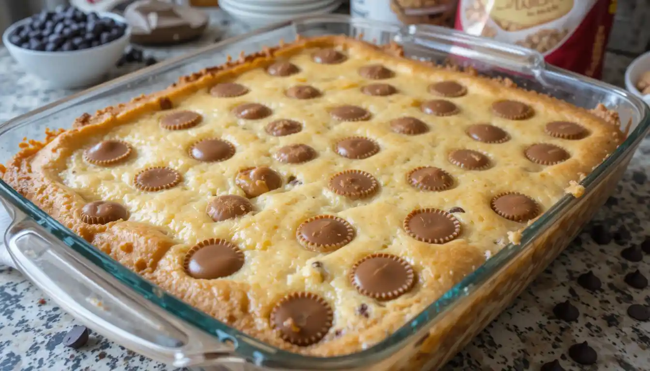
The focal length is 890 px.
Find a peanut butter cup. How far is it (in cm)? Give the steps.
Pixel: (302, 318)
Edges: (270, 318), (332, 317)
Apparent size = sqrt((332 - 270)**2 + (318 - 317)**2) = 62 px
True size ~ 3.4 cm
Depth = focal length * true size / apparent size = 890 * 3.4 / 62 = 48.8 cm
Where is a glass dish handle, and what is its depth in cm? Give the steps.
Pixel: (474, 48)
Edges: (399, 31), (544, 66)
Apparent size = sqrt((544 - 399)**2 + (66 - 31)**2) = 149 px
True size ~ 12.6 cm
Depth = focal length * true size / apparent size = 890 * 12.6 / 149 = 75.3 cm
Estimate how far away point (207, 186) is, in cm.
59.1
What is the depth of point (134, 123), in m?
0.671
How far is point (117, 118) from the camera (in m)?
0.669
